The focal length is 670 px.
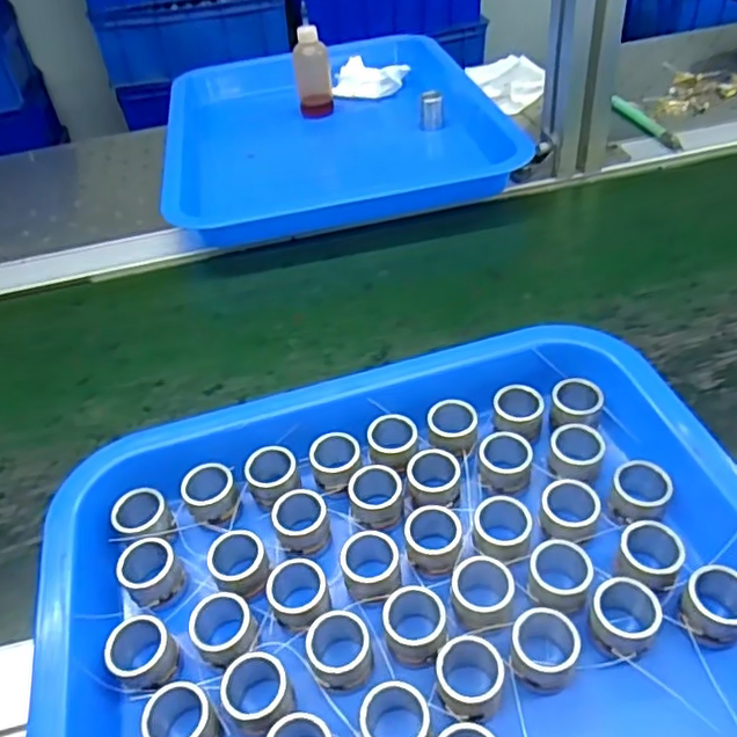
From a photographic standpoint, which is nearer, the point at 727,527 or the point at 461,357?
the point at 727,527

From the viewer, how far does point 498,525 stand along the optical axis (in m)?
0.31

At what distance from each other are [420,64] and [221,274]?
39.1 cm

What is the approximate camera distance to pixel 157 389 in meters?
0.42

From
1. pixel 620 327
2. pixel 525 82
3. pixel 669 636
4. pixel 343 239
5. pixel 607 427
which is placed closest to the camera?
pixel 669 636

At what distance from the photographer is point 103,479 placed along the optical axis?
0.32 meters

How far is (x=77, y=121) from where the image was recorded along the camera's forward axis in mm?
1855

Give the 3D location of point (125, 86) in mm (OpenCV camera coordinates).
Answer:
(-569, -662, 1566)

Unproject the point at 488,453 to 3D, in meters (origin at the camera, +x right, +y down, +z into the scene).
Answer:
(0.058, 0.041, 0.322)

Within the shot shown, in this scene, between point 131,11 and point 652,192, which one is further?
point 131,11

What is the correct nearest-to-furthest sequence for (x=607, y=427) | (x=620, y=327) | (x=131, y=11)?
1. (x=607, y=427)
2. (x=620, y=327)
3. (x=131, y=11)

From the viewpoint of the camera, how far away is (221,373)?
17.04 inches

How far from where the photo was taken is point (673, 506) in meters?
0.31

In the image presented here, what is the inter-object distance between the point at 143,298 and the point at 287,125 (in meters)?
0.29

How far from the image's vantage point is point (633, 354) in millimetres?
339

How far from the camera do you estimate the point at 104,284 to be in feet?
1.71

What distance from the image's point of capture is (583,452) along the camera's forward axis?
0.32m

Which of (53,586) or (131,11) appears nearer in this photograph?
(53,586)

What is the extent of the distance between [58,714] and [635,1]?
2.18 metres

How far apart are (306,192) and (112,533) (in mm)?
382

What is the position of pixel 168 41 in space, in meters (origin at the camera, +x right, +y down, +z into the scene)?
(-0.457, -0.749, 1.527)

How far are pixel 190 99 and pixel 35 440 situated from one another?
462 mm

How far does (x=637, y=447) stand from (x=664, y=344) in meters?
0.11
